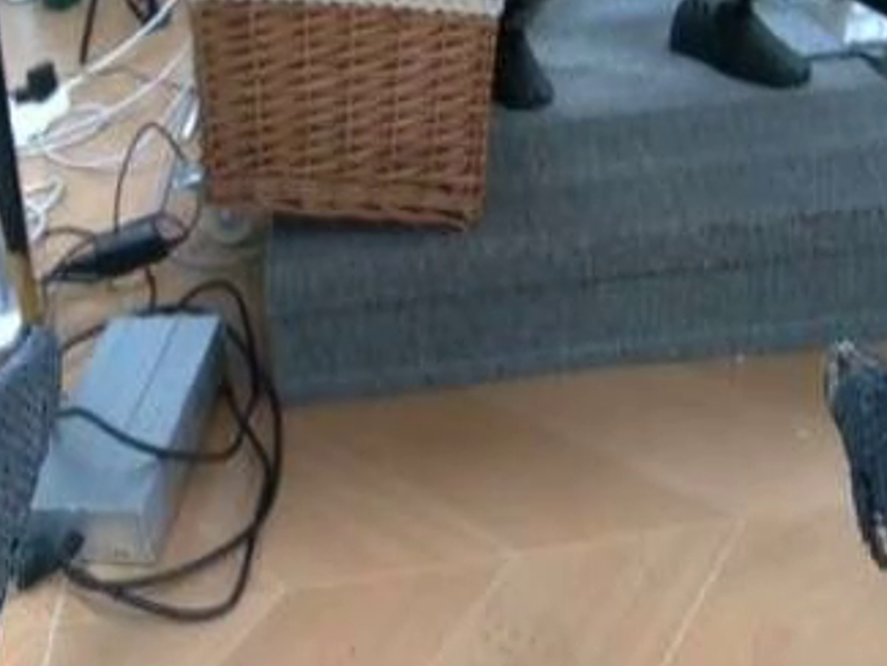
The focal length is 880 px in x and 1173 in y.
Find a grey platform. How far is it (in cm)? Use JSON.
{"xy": [686, 211], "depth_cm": 90.0}
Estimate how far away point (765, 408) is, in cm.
85.4
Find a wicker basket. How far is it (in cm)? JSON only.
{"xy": [345, 88], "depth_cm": 85.6}
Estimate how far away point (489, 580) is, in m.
0.735
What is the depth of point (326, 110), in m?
0.867
